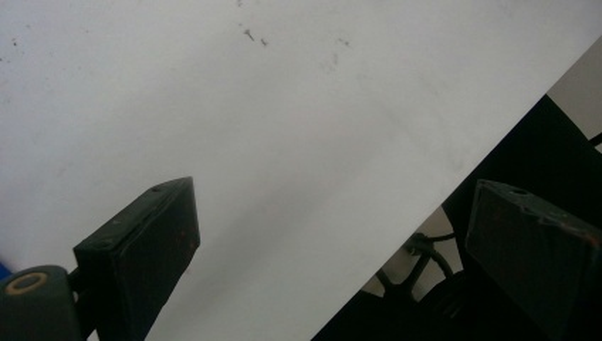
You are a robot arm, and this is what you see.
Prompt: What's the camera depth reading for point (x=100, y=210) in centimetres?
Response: 16.6 cm.

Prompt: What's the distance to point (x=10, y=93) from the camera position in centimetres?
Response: 15.8 cm.

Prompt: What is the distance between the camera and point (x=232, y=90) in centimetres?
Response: 18.7 cm.

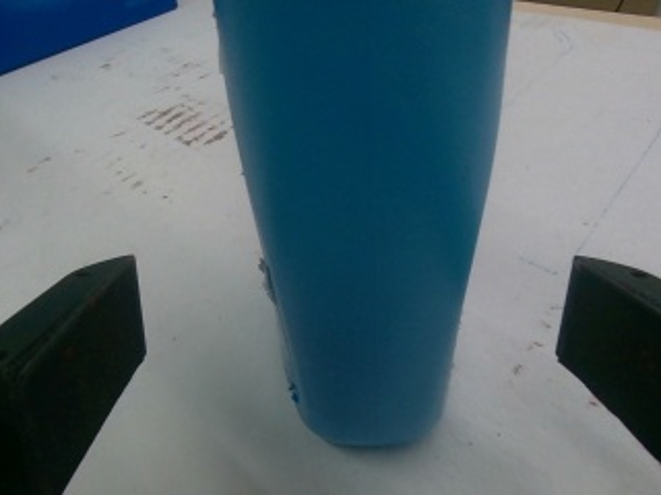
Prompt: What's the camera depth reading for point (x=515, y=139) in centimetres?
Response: 28.2 cm.

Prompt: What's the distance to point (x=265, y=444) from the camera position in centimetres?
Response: 16.7 cm.

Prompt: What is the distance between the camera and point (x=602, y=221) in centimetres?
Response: 23.1 cm.

